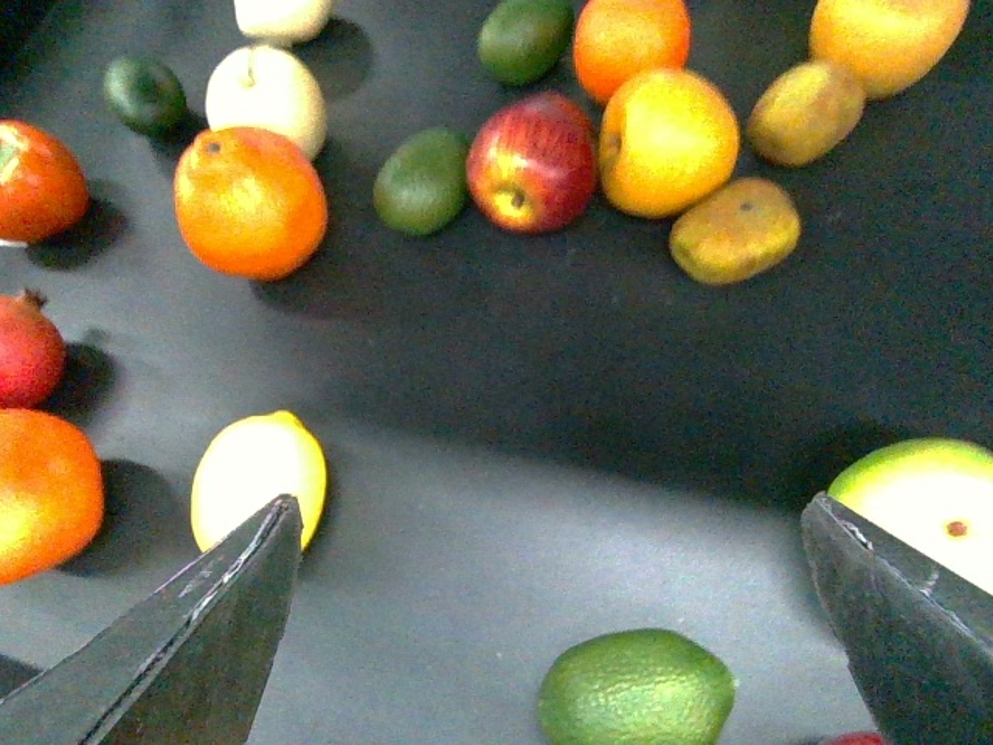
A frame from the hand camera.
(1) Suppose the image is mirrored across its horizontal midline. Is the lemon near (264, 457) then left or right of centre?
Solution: left
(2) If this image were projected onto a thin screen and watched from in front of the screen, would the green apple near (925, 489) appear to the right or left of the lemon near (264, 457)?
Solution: right
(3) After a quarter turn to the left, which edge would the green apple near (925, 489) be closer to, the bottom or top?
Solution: top
